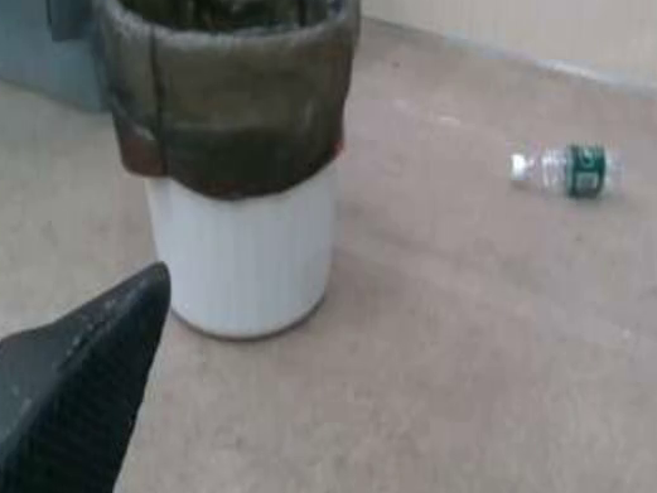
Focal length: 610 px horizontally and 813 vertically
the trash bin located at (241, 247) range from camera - 631 mm.
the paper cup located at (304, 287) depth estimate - No paper cup visible.
